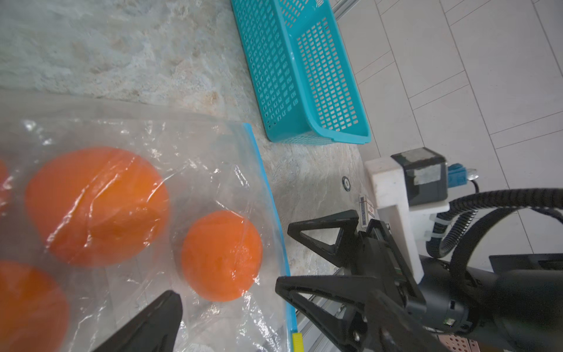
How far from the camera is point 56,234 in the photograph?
0.114 metres

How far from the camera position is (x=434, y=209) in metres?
0.142

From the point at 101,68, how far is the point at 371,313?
0.290 meters

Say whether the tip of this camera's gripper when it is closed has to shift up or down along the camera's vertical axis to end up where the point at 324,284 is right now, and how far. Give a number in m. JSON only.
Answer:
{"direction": "down", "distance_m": 0.022}

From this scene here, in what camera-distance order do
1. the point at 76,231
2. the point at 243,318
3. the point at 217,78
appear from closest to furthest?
the point at 76,231 < the point at 243,318 < the point at 217,78

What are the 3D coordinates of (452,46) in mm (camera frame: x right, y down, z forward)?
(491, -353, 537)

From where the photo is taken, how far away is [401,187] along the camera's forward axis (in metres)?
0.141

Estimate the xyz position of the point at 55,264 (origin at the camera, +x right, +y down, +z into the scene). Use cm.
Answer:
(-13.6, 4.6, 12.2)

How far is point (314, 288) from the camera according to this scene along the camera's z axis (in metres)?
0.154

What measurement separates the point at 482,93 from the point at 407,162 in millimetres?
616

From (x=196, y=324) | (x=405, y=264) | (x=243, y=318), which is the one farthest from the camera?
(x=243, y=318)

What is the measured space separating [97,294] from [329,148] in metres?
0.490

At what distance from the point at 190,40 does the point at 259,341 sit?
388 mm

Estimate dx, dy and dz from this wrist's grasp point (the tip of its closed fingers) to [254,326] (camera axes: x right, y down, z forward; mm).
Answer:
(-23, 109, 143)

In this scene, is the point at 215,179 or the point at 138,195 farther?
the point at 215,179

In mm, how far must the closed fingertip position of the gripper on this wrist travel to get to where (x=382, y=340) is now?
48

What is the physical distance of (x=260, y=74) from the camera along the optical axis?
329mm

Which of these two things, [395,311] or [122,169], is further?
[122,169]

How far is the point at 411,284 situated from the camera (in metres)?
0.140

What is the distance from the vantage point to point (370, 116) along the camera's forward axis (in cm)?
69.2

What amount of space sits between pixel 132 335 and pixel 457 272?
0.722 feet

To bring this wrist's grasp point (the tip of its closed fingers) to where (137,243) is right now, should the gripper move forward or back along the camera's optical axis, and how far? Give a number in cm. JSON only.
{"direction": "forward", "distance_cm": 4.7}

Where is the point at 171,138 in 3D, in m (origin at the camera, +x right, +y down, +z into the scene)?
(-0.117, -0.050, 0.227)

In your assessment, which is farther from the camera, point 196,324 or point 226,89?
point 226,89

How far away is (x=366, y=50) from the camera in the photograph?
67.0 cm

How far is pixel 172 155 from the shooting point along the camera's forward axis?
0.731 feet

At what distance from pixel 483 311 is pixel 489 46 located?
659 mm
